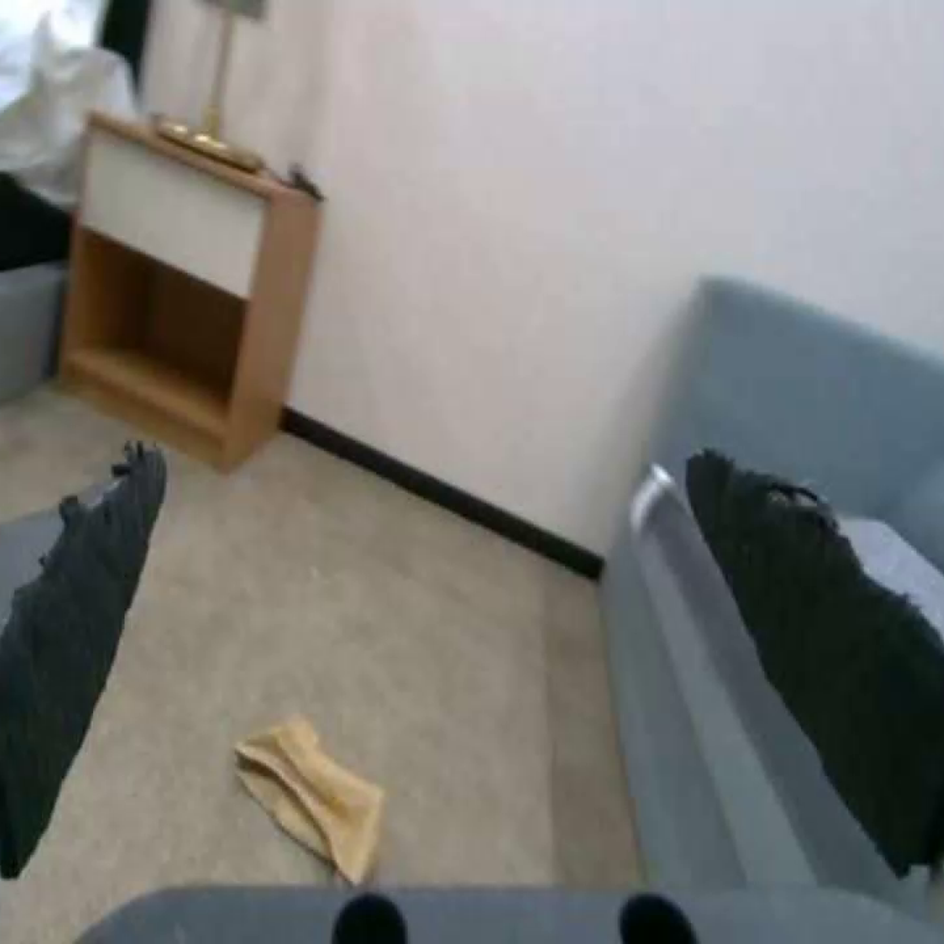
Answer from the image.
**Question:** how long is the tan paper actually, not in the image
[cm] Tell me briefly.
**Answer:** Probably 17.1 cm.

**Question:** Distance of the tan paper from the lens? [cm] Tell me briefly.
**Answer:** Depth: 68.1 cm.

